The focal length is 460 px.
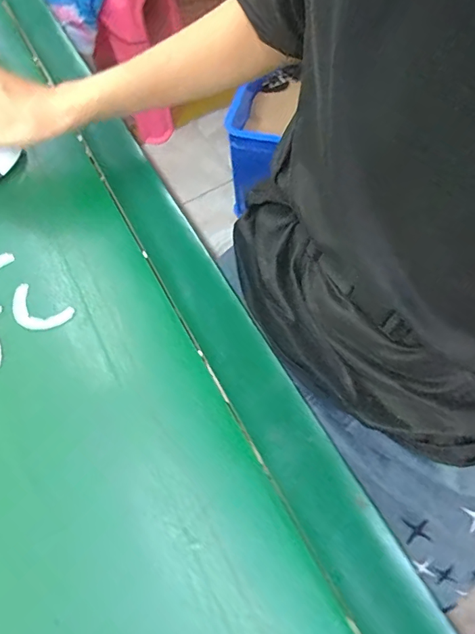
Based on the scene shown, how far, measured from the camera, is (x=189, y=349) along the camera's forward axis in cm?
40.1

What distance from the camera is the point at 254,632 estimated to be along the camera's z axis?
32.1 centimetres

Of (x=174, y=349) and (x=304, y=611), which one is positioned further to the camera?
(x=174, y=349)

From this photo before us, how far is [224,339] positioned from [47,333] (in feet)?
0.52

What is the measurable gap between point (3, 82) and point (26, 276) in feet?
0.59

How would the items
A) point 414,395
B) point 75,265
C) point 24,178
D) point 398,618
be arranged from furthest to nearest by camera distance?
1. point 24,178
2. point 75,265
3. point 414,395
4. point 398,618

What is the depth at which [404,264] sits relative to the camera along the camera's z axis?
0.31 metres

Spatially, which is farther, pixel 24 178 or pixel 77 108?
pixel 24 178

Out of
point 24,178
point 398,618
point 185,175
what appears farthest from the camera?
point 185,175

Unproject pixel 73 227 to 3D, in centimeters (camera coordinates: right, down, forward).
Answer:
(-16.9, -9.3, 45.7)

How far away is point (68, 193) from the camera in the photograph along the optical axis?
1.576 feet

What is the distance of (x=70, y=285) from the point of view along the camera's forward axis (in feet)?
1.40

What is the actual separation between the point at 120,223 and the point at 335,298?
0.23m

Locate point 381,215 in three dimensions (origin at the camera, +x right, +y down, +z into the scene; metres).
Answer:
(0.090, -0.064, 0.292)

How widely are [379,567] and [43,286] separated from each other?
1.143 feet

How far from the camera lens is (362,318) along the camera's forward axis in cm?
39.1

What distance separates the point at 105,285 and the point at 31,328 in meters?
0.08

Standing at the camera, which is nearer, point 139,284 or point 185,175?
point 139,284

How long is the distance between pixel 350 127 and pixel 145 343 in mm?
243

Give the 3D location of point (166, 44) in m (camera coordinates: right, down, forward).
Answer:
(-0.068, -0.259, 0.410)

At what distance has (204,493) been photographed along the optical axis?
0.36 meters

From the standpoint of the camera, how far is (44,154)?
1.631 ft

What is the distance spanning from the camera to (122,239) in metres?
0.45
